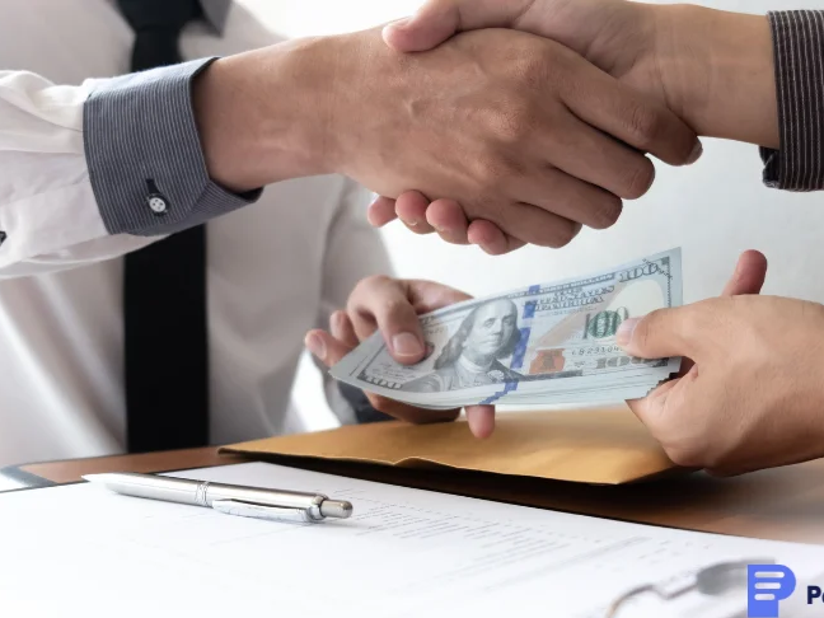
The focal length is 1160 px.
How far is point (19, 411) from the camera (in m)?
0.801
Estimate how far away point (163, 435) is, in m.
0.778
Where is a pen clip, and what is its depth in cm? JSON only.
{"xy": [261, 511], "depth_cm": 44.9}
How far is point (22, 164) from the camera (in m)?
0.593
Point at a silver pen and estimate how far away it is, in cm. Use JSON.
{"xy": [225, 497], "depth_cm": 46.1}
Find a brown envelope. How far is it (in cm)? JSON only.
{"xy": [496, 454], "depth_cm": 54.6}
